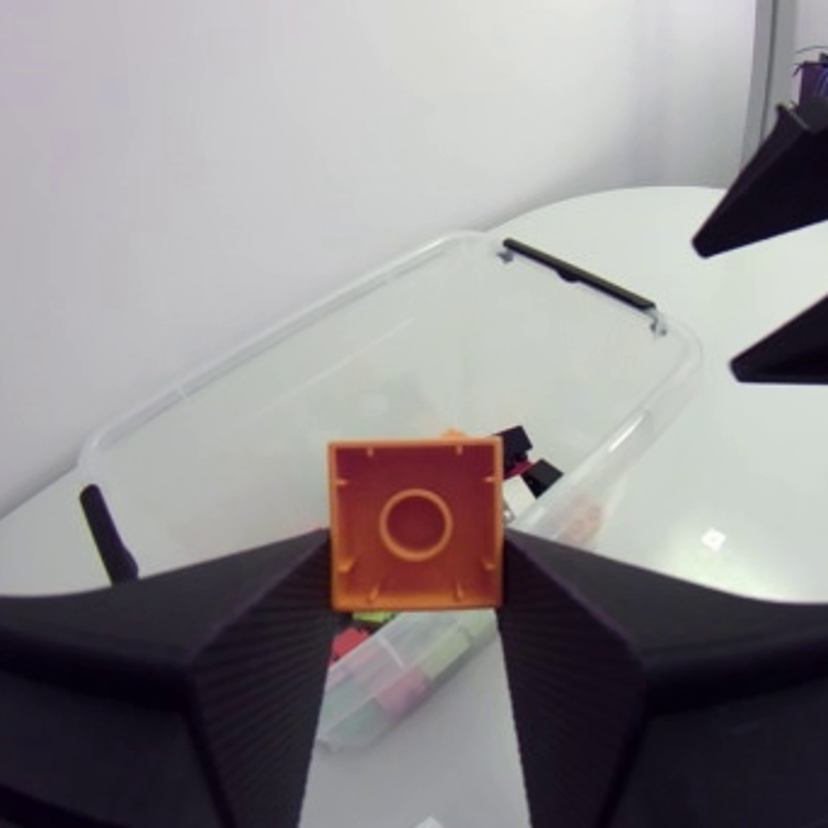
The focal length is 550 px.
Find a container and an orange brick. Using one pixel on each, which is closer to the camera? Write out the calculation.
Container: pixel (388, 286), depth ≈ 33.2 cm
Orange brick: pixel (417, 514), depth ≈ 10.2 cm
Compare the depths: 10.2 < 33.2
Answer: orange brick
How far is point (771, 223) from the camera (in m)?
0.195
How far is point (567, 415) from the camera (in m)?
0.354
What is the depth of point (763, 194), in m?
0.188
